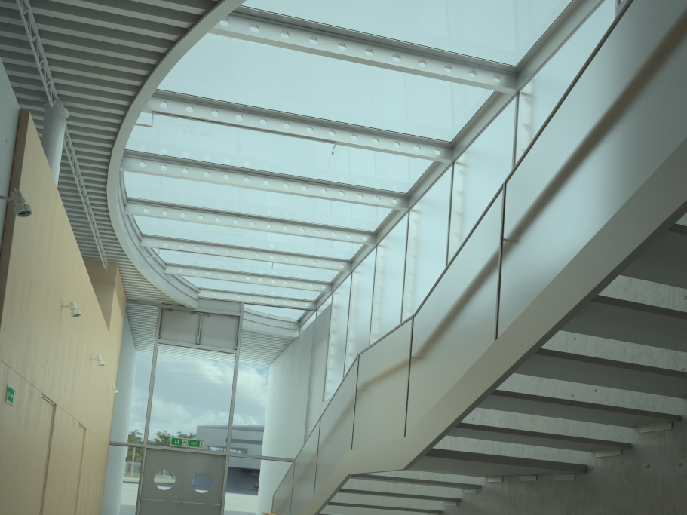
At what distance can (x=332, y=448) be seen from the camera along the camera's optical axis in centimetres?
701

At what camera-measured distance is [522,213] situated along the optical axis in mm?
3813

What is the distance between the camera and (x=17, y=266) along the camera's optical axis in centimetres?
569

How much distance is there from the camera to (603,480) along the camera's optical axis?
475 centimetres

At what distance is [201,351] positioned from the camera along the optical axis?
638 inches

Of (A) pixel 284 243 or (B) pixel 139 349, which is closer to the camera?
(A) pixel 284 243

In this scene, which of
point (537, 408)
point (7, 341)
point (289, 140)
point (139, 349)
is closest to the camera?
point (537, 408)

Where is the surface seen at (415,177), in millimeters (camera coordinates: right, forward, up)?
(1106, 10574, 1165)

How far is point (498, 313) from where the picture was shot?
3813mm

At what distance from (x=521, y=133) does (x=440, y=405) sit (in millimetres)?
4311

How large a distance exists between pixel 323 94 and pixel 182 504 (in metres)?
10.6

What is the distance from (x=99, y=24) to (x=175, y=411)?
34.9 ft

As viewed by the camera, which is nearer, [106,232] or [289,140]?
[289,140]

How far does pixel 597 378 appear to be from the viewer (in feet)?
12.8

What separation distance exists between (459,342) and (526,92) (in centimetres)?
440

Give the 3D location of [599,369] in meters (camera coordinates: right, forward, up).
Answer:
(1.50, 3.70, -0.64)

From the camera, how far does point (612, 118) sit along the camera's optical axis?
3.18 metres

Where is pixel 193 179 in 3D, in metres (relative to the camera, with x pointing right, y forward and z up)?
(-2.23, 10.33, 1.09)

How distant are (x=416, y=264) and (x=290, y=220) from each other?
9.83 feet

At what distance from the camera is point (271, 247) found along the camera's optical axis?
1369 centimetres

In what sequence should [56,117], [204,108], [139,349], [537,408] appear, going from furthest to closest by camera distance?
1. [139,349]
2. [204,108]
3. [56,117]
4. [537,408]

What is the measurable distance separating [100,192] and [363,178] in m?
3.94

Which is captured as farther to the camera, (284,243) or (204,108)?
(284,243)
